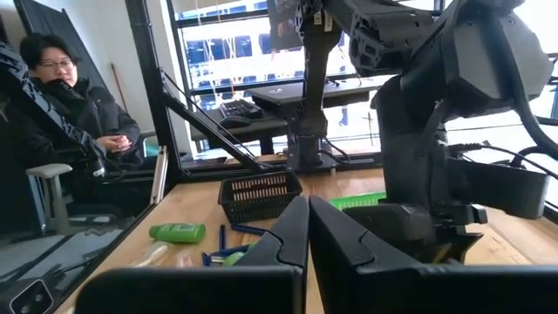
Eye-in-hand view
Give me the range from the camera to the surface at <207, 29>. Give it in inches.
It's roughly 127 in from the lens.
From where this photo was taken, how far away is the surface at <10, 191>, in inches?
About 81 in from the camera.
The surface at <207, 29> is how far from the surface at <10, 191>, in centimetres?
Roughly 237 cm.
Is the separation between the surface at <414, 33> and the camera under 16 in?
Yes
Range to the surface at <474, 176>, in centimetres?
About 21 cm.
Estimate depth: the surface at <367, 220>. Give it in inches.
Close to 7 in.
